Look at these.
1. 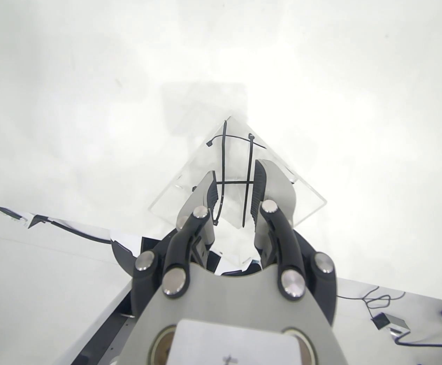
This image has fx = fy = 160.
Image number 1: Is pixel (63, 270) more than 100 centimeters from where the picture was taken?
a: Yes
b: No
a: Yes
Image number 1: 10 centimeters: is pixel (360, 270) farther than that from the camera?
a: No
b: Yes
b: Yes
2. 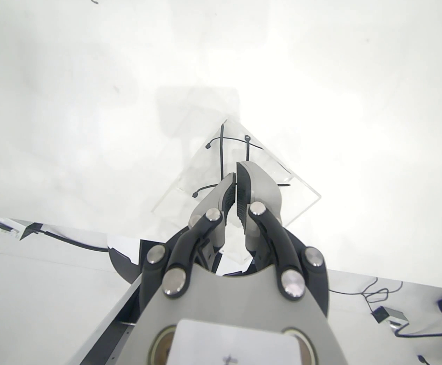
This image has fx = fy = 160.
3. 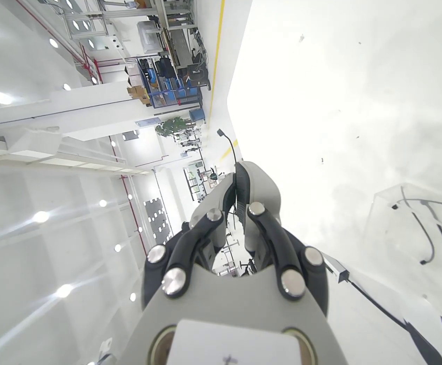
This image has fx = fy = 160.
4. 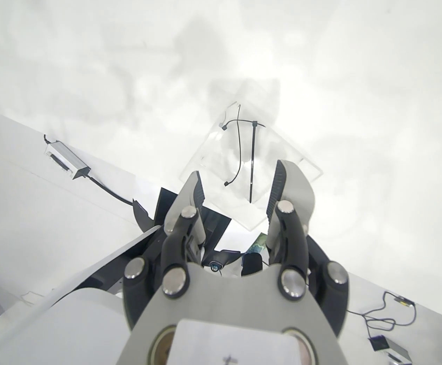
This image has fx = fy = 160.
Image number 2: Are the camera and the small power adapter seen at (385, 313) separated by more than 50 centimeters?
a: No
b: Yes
b: Yes
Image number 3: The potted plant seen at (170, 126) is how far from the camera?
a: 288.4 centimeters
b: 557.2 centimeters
b: 557.2 centimeters
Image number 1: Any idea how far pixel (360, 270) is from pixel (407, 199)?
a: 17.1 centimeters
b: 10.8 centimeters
b: 10.8 centimeters
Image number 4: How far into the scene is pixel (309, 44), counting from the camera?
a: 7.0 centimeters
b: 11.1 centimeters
b: 11.1 centimeters
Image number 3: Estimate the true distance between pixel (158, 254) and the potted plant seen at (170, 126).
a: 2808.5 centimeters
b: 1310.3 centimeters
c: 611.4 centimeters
c: 611.4 centimeters
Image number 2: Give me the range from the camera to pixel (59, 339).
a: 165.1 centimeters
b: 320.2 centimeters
a: 165.1 centimeters
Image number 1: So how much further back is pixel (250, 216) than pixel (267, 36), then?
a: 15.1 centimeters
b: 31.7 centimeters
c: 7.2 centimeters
c: 7.2 centimeters
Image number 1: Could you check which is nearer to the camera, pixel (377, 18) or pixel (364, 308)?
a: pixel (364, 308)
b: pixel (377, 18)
b: pixel (377, 18)
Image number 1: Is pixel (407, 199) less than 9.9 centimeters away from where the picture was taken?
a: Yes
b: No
b: No
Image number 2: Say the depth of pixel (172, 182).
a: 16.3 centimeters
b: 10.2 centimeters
a: 16.3 centimeters
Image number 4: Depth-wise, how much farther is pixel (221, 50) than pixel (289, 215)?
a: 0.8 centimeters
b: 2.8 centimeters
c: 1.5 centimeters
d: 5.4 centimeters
d: 5.4 centimeters
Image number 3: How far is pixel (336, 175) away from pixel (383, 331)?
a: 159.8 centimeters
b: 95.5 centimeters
a: 159.8 centimeters
